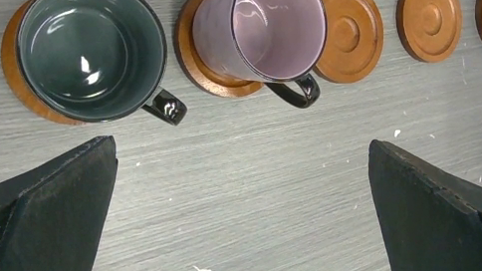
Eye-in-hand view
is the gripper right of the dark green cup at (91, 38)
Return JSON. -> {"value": true}
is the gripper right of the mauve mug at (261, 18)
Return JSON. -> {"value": false}
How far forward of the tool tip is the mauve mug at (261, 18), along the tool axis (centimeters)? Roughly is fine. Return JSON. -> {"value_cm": 23}
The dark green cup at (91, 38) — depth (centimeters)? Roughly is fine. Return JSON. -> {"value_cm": 34}
